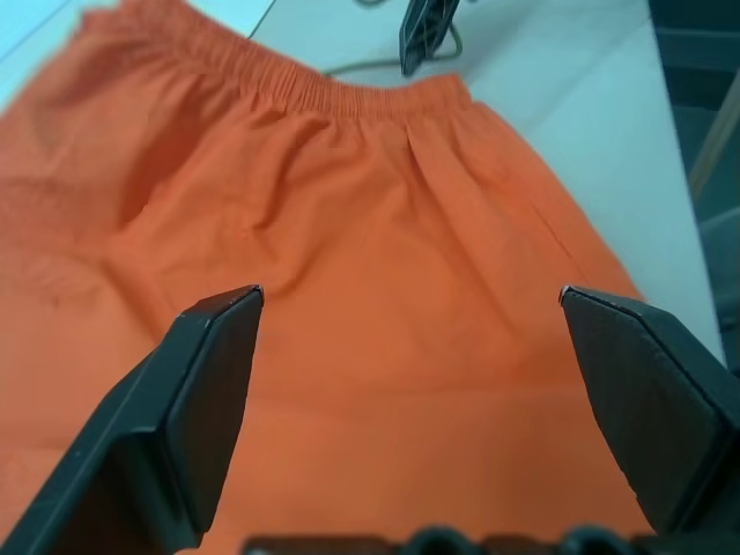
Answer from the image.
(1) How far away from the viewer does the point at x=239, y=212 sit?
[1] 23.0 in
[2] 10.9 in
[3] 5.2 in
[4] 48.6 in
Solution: [2]
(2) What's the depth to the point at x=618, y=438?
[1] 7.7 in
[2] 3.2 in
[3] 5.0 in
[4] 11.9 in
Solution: [2]
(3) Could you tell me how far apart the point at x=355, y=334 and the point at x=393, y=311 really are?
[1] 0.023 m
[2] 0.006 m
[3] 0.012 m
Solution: [1]
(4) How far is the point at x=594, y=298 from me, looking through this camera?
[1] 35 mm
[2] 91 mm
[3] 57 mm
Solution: [2]
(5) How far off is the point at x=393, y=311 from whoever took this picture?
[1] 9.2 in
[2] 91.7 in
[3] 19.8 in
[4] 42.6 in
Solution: [1]
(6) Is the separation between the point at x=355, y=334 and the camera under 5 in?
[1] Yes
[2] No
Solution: [2]
